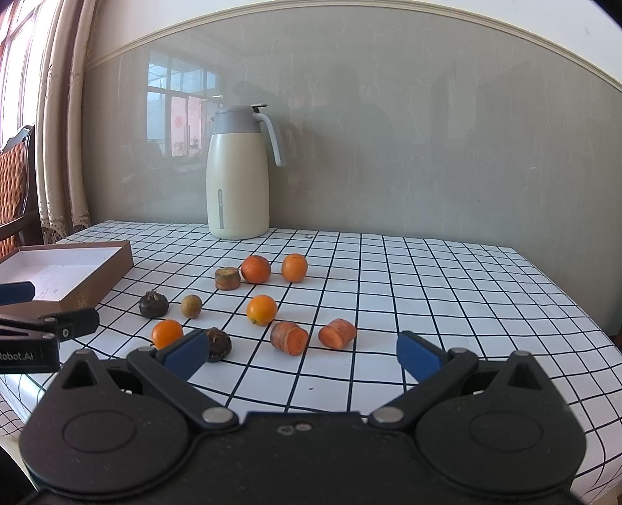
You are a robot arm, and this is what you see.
depth from camera for the surface at 155,342
A: 15.7 cm
B: 25.0 cm
C: 39.7 cm
B: 25.0 cm
Check if the surface at 138,234 is closer to camera than the surface at 246,403.
A: Yes
B: No
B: No
How far from the surface at 211,275 is the surface at 325,64?
A: 50.1 cm
B: 90.2 cm
A: 50.1 cm
